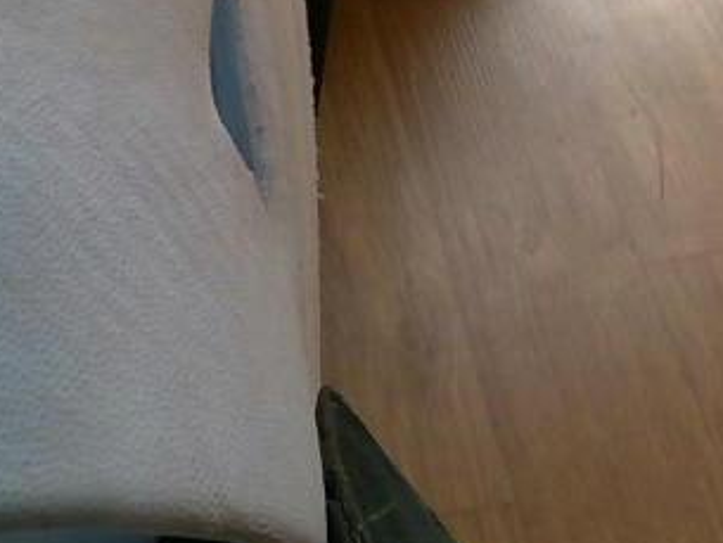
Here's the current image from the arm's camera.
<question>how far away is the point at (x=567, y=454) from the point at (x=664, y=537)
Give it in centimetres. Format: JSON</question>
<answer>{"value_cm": 6.3}</answer>
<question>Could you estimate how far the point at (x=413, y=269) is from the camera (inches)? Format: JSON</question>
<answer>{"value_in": 23.7}</answer>
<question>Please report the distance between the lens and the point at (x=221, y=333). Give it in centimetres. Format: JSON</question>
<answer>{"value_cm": 7.1}</answer>
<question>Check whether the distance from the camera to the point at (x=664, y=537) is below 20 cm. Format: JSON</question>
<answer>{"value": false}</answer>
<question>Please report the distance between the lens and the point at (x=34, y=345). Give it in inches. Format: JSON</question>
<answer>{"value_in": 2.3}</answer>
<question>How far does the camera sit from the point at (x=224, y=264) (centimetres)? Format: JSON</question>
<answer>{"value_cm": 7.3}</answer>
